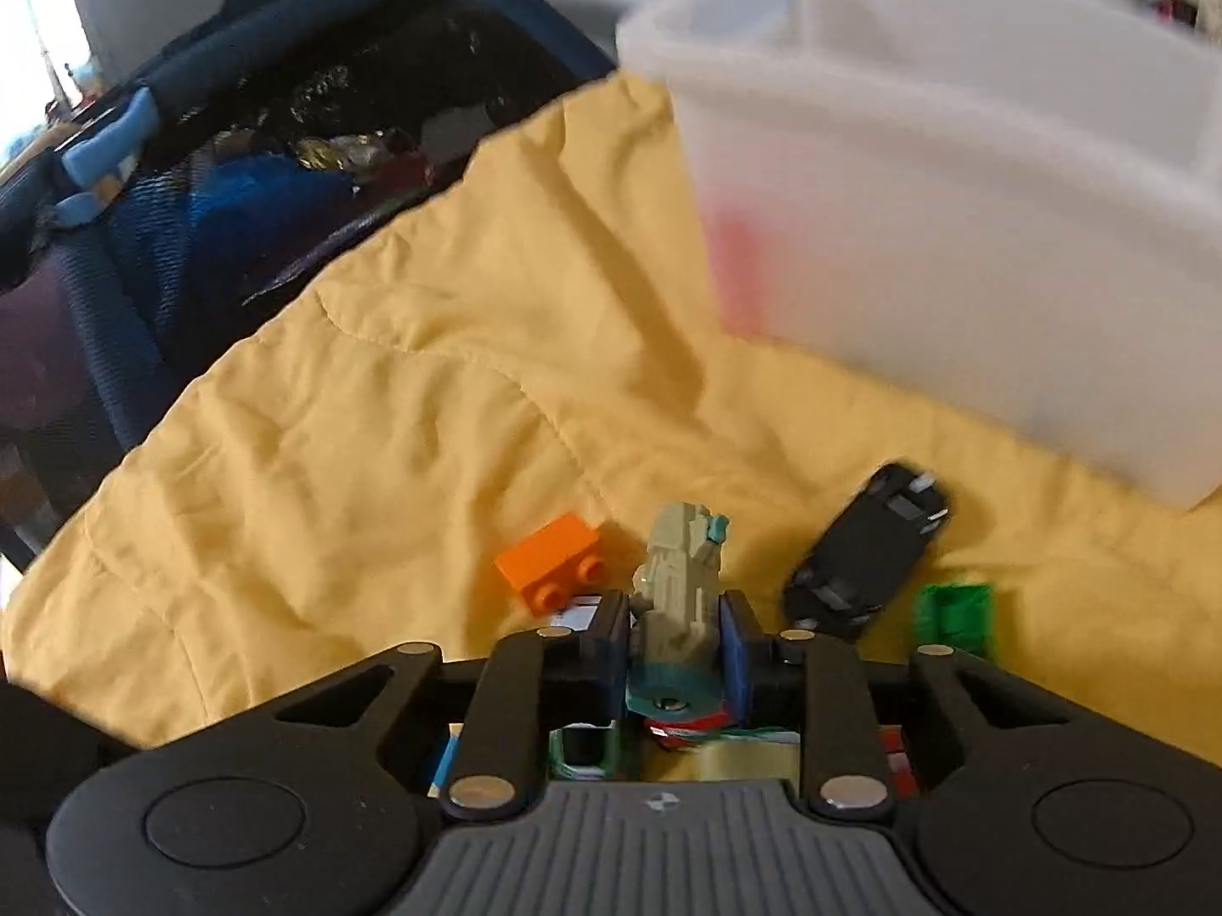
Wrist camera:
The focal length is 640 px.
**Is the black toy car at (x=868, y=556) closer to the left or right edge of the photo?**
right

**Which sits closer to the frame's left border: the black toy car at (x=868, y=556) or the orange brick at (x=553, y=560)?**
the orange brick

